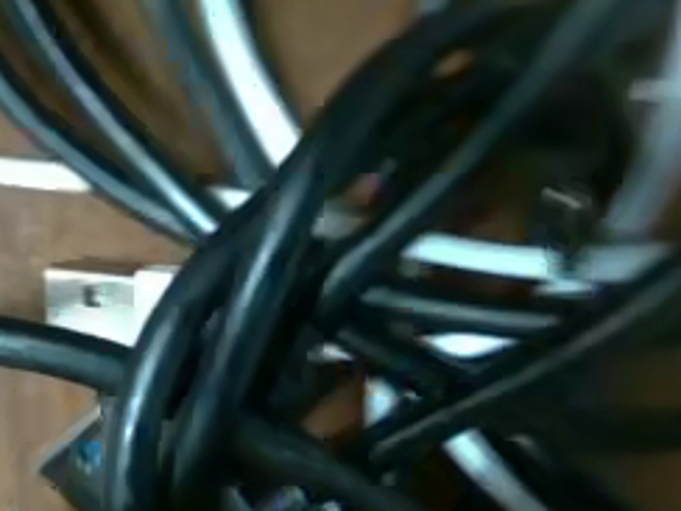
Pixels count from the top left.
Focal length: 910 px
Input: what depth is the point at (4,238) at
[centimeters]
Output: The point at (4,238) sits about 10.6 cm away.
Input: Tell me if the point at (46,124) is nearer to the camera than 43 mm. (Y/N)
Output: N
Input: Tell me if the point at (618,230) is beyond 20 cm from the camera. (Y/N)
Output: N
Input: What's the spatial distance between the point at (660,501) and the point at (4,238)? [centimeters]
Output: About 9.5 cm.
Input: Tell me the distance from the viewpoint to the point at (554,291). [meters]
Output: About 0.113 m.
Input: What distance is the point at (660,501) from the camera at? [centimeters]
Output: 13.5 cm from the camera.
